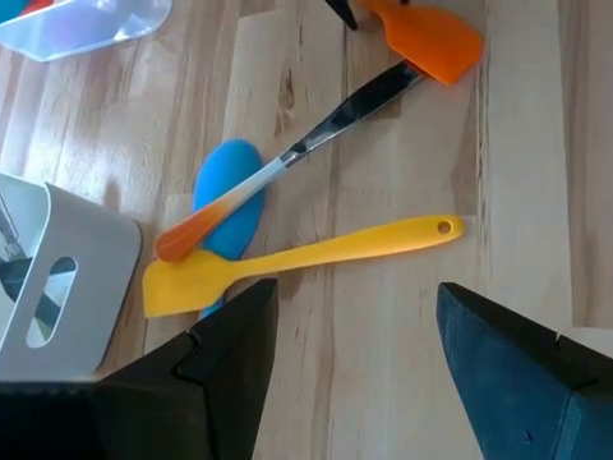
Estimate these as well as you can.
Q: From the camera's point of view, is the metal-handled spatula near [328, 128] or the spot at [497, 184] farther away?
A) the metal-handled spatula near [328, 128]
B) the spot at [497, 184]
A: A
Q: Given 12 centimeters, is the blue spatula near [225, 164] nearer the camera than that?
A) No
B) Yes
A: A
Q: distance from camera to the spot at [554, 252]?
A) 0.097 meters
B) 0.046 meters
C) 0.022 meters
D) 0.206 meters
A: D
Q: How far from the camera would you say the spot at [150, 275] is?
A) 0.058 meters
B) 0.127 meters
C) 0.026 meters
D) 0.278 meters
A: D
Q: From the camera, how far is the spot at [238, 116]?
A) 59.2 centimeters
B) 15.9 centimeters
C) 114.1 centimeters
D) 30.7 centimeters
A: D
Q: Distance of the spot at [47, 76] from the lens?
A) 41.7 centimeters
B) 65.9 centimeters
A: A
